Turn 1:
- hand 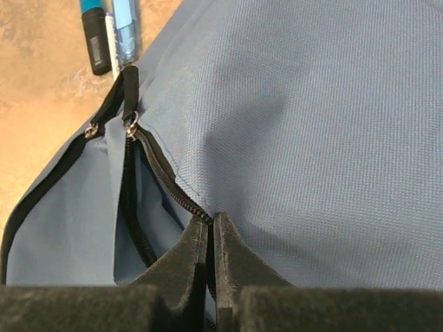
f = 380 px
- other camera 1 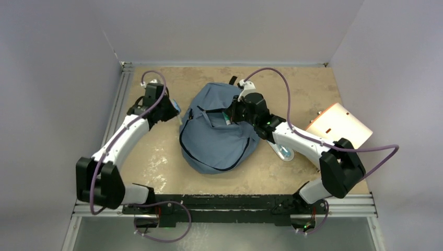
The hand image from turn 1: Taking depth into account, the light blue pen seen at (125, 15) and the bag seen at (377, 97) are 30.7cm apart.
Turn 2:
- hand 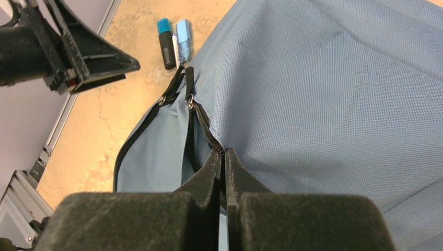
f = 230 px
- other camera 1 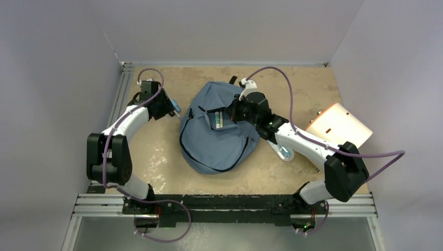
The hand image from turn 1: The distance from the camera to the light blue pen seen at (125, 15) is 39.2cm.
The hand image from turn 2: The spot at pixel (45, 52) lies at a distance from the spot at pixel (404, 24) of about 36.3cm.
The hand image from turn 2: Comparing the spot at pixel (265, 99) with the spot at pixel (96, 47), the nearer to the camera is the spot at pixel (265, 99).
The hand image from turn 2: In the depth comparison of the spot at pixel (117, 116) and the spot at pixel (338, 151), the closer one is the spot at pixel (338, 151).
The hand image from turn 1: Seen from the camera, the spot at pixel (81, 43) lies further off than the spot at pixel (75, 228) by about 13.8cm.
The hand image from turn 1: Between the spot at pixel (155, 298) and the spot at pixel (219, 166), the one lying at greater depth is the spot at pixel (219, 166).
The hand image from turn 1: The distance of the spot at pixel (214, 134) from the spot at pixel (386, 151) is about 7.2cm.
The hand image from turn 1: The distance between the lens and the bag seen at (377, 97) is 16.8cm.
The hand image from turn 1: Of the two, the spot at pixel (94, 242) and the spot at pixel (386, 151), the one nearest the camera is the spot at pixel (386, 151).
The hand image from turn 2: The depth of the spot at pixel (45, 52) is 23.8cm.
